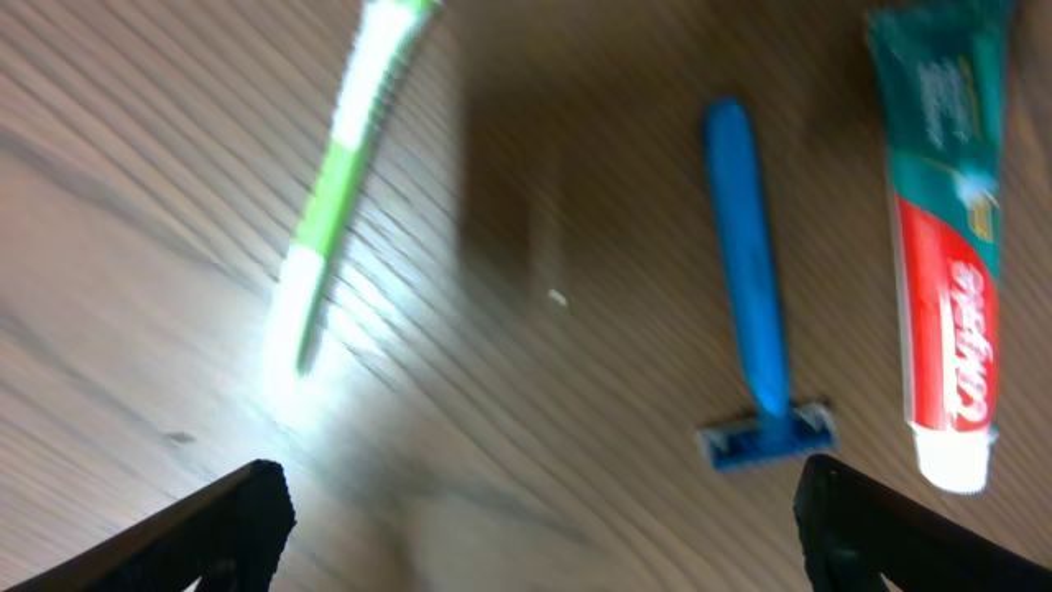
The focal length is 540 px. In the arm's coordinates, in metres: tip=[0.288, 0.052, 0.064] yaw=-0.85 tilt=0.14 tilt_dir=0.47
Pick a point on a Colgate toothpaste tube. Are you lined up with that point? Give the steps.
Colgate toothpaste tube: at (937, 43)
Spot straight below the gripper: (519, 327)
Error right in the image ≈ 0.108 m
Error up in the image ≈ 0.082 m
Image right, in the arm's axes = (cos(yaw), sin(yaw)) = (cos(-0.85), sin(-0.85)) = (0.660, -0.751)
Image up, in the arm's axes = (-sin(yaw), cos(yaw)) = (0.751, 0.660)
Move = error right × image right + error up × image up = 0.108 × (0.660, -0.751) + 0.082 × (0.751, 0.660) = (0.133, -0.027) m
New position = tip + move = (0.288, 0.052) + (0.133, -0.027) = (0.421, 0.025) m
Length of the move = √(0.133² + (-0.027)²) = 0.136 m
Lined up (within 0.02 m)? 0.136 ≥ 0.02, so no
